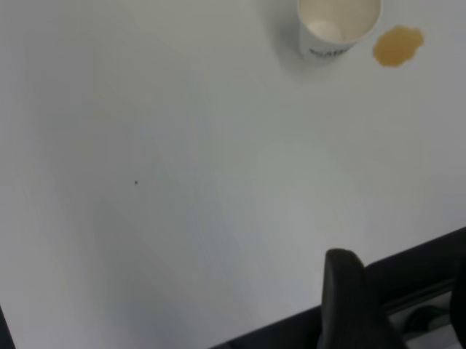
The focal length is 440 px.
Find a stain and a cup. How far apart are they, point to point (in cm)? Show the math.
Stain: pixel (397, 46), depth ≈ 58.8 cm
Cup: pixel (336, 25), depth ≈ 58.2 cm
Difference in the image plane ≈ 8.5 cm
Depth difference = 58.8 - 58.2 = 0.6 cm
Distance = √(difference in the image plane² + depth difference²) = √(8.5² + 0.6²) = 8.5 cm
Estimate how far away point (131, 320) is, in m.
0.55
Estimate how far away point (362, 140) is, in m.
0.57
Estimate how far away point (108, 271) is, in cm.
55.7
